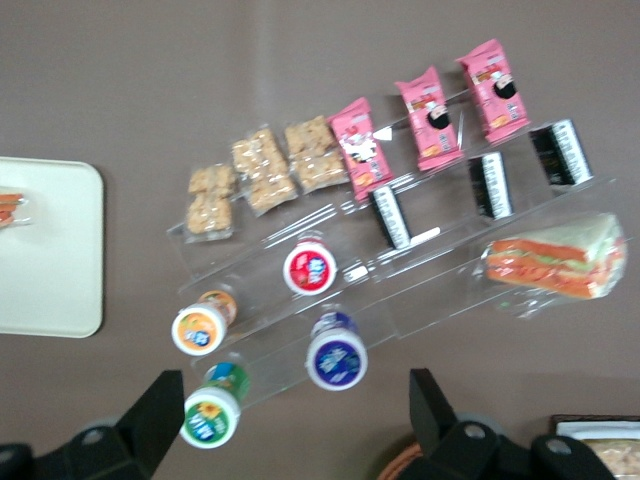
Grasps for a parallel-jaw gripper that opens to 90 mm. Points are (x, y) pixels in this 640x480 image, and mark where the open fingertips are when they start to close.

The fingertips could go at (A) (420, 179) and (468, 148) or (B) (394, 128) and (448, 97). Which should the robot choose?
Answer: B

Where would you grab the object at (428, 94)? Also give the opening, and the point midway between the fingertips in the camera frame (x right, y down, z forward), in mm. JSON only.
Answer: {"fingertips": [[396, 127], [454, 123]], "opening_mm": 80, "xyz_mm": [139, -158, 528]}

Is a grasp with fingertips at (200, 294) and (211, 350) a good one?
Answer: No

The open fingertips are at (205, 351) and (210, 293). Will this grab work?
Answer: No

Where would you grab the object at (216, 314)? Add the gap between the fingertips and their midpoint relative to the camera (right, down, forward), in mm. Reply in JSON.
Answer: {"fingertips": [[169, 327], [244, 317]], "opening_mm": 89, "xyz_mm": [-138, 96, 450]}

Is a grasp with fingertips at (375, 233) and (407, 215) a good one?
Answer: Yes

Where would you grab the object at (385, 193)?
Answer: [[367, 224], [407, 209]]

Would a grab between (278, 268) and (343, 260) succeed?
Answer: Yes

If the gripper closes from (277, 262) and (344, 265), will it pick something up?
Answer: Yes

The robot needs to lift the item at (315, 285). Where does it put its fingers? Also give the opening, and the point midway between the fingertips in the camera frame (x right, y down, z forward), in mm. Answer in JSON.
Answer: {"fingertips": [[278, 258], [343, 271]], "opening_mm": 75, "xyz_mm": [-15, 28, 443]}

